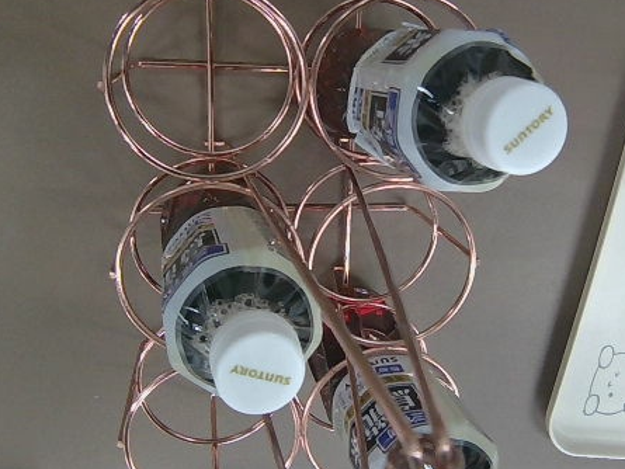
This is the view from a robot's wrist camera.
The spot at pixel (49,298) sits 420 mm from the camera.
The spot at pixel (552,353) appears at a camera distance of 486 mm.
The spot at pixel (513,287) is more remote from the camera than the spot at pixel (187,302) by 188 mm.
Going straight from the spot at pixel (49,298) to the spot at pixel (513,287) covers 311 mm.
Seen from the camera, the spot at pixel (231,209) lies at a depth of 346 mm.
